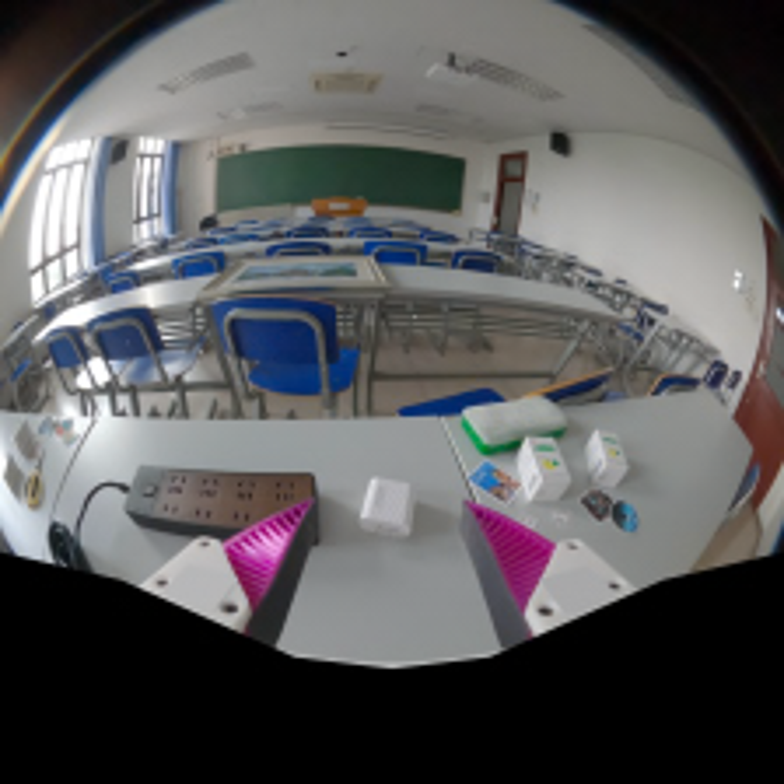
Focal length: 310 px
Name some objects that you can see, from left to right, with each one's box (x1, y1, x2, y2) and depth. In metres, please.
white power adapter: [140, 536, 252, 634]; 0.063 m
blue chair: [172, 252, 224, 280]; 1.487 m
blue chair: [210, 298, 360, 416]; 0.815 m
green chalkboard: [217, 144, 466, 214]; 5.463 m
small white box: [360, 476, 413, 536]; 0.279 m
blue chair: [399, 388, 504, 416]; 1.095 m
brown door: [494, 154, 528, 234]; 4.692 m
small white box: [518, 438, 570, 500]; 0.301 m
blue chair: [525, 368, 616, 406]; 0.536 m
small white box: [584, 430, 630, 486]; 0.318 m

